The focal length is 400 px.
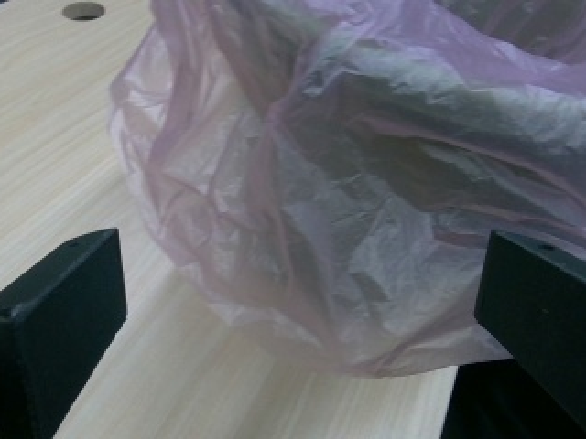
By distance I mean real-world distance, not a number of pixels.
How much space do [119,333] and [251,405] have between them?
0.095 meters

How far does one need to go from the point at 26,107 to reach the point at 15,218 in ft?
0.449

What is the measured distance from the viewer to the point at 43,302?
0.062 m

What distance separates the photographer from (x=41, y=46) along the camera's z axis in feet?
1.375

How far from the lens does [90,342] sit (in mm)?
76

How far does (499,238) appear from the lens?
3.52 inches

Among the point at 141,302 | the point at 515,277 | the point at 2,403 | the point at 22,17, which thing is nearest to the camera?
the point at 2,403

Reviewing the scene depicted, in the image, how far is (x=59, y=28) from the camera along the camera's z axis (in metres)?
0.445

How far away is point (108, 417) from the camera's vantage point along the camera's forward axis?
21.8cm

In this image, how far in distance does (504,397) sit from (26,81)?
492mm

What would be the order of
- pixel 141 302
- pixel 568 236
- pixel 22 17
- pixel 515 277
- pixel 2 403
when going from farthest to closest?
pixel 22 17 → pixel 141 302 → pixel 568 236 → pixel 515 277 → pixel 2 403

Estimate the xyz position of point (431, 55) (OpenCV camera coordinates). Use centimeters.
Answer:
(3.5, -4.2, 10.3)

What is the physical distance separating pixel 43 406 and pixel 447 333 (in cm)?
10.3

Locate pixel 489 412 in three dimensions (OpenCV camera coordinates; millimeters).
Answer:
(123, 121, 257)

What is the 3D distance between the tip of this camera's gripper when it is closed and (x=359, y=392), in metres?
0.174

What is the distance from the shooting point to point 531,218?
0.105 metres

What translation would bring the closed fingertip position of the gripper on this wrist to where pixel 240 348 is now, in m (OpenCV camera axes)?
(-0.036, 0.076, 0.141)

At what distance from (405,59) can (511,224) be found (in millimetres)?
50

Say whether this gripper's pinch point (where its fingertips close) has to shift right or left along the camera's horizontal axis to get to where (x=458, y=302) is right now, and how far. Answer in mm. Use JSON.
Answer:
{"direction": "right", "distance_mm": 44}

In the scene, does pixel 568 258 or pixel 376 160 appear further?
pixel 376 160

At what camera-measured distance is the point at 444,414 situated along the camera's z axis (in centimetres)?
24.9

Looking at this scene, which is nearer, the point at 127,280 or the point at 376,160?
the point at 376,160

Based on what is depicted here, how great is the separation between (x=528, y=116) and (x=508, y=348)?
5.7 centimetres

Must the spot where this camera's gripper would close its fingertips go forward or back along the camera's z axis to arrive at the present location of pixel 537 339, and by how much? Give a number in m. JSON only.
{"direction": "back", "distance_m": 0.035}

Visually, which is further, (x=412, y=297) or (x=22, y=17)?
(x=22, y=17)

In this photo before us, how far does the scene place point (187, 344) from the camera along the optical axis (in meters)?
0.251

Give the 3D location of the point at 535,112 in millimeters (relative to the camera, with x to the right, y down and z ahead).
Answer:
(61, -27, 104)
